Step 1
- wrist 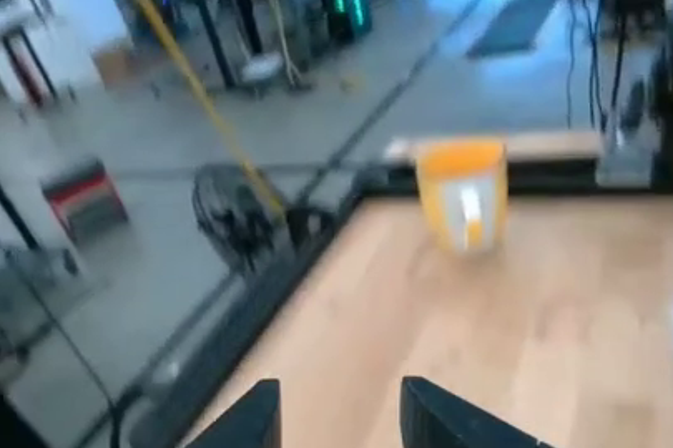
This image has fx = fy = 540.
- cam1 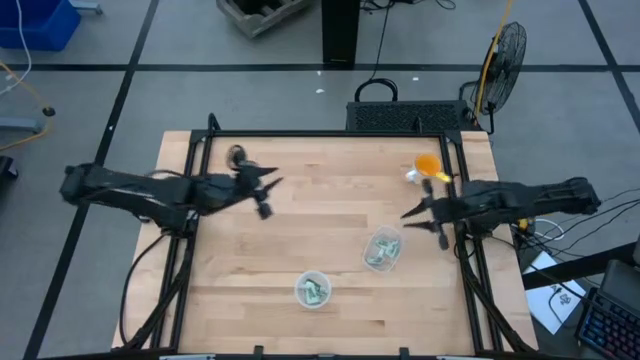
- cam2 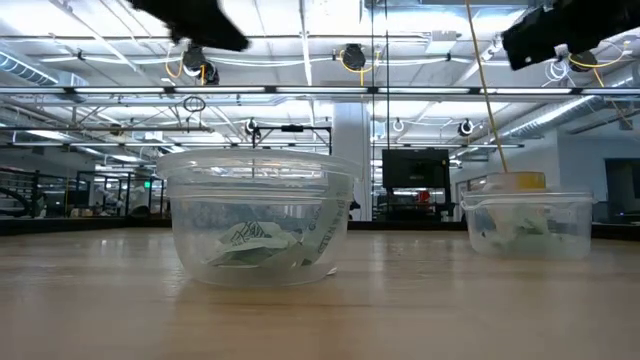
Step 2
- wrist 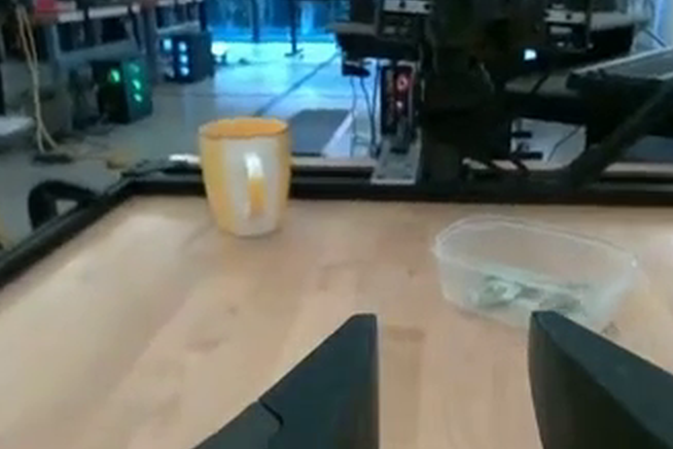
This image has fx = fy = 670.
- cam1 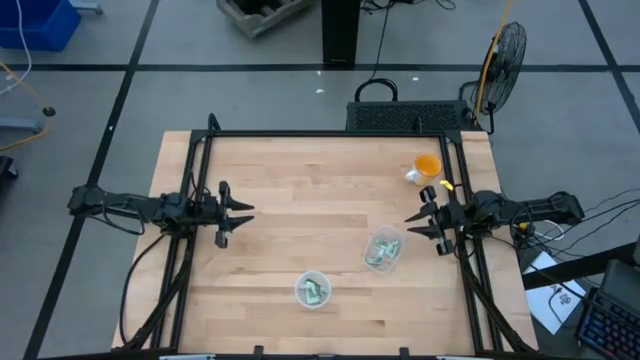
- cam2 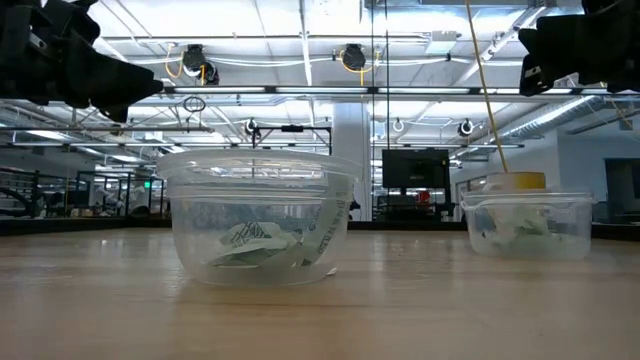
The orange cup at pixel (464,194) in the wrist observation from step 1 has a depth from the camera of 50.8 cm.
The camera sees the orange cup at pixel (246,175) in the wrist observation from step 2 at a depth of 60.7 cm.
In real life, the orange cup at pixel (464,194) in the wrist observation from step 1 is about 11.8 cm long.
